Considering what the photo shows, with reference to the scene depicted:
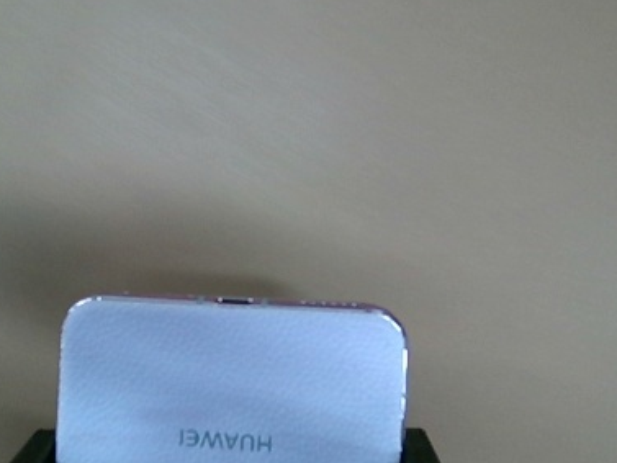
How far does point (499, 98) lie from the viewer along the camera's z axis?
229mm

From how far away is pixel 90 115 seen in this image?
0.201 metres

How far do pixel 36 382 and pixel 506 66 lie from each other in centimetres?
19.5

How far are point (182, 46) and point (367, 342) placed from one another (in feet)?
0.400

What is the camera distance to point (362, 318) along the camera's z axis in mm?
134

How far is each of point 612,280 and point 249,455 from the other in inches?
6.79

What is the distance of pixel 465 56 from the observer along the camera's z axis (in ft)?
0.736

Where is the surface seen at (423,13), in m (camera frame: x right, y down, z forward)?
(0.039, -0.075, 0.220)

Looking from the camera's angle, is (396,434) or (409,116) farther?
(409,116)

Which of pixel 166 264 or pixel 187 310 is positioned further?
pixel 166 264

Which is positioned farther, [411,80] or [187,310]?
[411,80]

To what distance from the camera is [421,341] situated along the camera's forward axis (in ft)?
0.764

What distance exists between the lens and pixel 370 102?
219 millimetres

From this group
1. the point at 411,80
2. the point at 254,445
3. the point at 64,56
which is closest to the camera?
the point at 254,445

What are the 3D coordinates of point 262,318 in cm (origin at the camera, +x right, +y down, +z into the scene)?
(-1.0, 1.8, 13.3)

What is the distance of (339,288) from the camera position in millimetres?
224

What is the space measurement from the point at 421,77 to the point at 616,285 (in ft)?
0.358

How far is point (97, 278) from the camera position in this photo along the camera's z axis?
20.7cm

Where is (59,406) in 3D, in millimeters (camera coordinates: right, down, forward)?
(-53, 37, 133)

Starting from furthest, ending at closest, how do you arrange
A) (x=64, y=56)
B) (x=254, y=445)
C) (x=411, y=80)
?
(x=411, y=80)
(x=64, y=56)
(x=254, y=445)

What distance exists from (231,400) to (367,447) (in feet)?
0.097

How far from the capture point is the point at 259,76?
0.210 meters

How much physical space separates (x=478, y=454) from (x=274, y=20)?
0.174 meters
